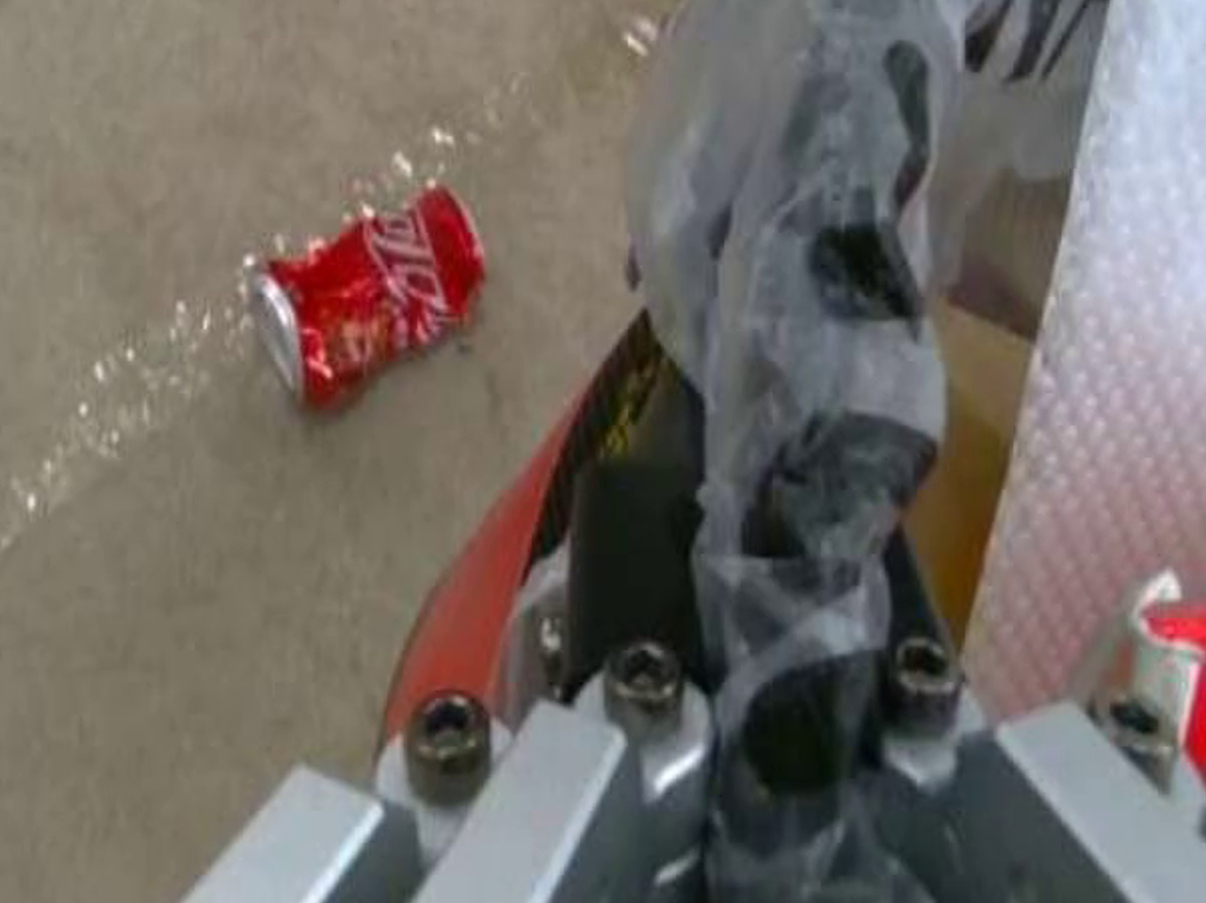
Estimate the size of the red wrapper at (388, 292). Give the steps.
Real span ≈ 12.4 cm
Opposite edges: (267, 348), (480, 251)
Span in pixels = √((480 − 267)² + (348 − 251)²) = 234 px
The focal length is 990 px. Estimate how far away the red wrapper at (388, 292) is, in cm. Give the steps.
Distance = focal length × real span ÷ span in pixels = 990 × 12.4 ÷ 234 = 52.5 cm
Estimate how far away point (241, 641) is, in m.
0.478
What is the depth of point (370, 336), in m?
0.538
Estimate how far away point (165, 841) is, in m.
0.434
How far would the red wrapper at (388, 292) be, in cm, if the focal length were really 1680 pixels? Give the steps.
Distance = focal length × real span ÷ span in pixels = 1680 × 12.4 ÷ 234 = 89.0 cm
